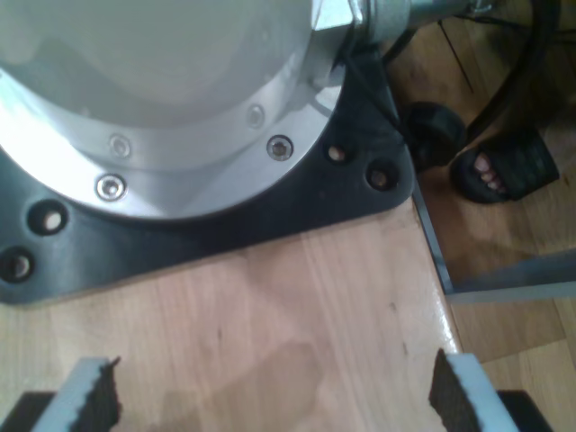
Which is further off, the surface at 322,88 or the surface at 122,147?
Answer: the surface at 322,88
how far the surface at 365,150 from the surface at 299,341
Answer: ~0.069 metres
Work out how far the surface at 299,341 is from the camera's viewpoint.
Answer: ~0.181 metres
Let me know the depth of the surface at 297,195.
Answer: ~0.179 metres
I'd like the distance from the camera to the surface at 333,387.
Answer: ~0.179 metres
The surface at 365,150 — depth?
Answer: ~0.191 metres
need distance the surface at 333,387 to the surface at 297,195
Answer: ~0.064 metres
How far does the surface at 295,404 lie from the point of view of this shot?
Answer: ~0.177 metres
